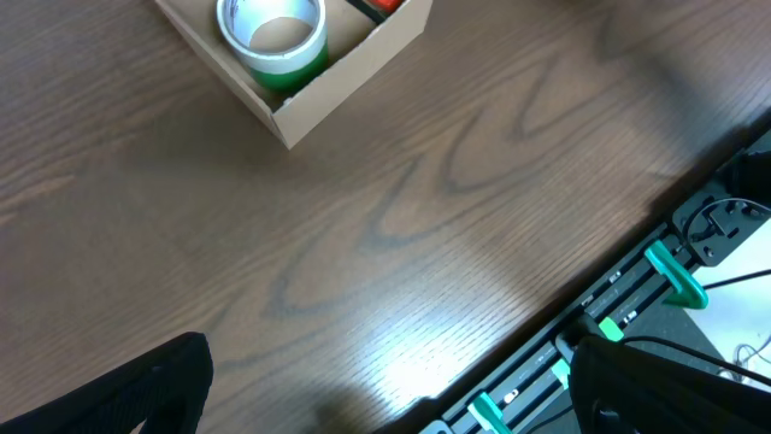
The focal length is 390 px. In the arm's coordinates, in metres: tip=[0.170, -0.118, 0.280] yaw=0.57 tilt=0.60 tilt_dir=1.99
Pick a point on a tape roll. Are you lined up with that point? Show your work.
Tape roll: at (284, 70)
Spot straight below the gripper: (357, 291)
Error right in the picture ≈ -0.068 m
Error up in the picture ≈ 0.191 m
Picture right, in the arm's axes = (cos(yaw), sin(yaw)) = (cos(0.57), sin(0.57)) = (0.842, 0.540)
Picture up, in the arm's axes = (-sin(yaw), cos(yaw)) = (-0.540, 0.842)
Move = error right × picture right + error up × picture up = -0.068 × (0.842, 0.540) + 0.191 × (-0.540, 0.842) = (-0.160, 0.124) m
Target = tip + move = (0.170, -0.118) + (-0.160, 0.124) = (0.010, 0.006) m
Distance to move = √((-0.160)² + 0.124²) = 0.202 m
Lined up (within 0.02 m)? 0.202 ≥ 0.02, so no
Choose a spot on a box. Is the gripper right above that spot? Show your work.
Box: at (365, 44)
Spot straight below the gripper: (357, 291)
Error right in the picture ≈ 0.001 m
Error up in the picture ≈ 0.202 m
Picture right, in the arm's axes = (cos(yaw), sin(yaw)) = (cos(0.57), sin(0.57)) = (0.842, 0.540)
Picture up, in the arm's axes = (-sin(yaw), cos(yaw)) = (-0.540, 0.842)
Move = error right × picture right + error up × picture up = 0.001 × (0.842, 0.540) + 0.202 × (-0.540, 0.842) = (-0.108, 0.171) m
Target = tip + move = (0.170, -0.118) + (-0.108, 0.171) = (0.062, 0.053) m
Distance to move = √((-0.108)² + 0.171²) = 0.202 m
Lined up (within 0.02 m)? 0.202 ≥ 0.02, so no
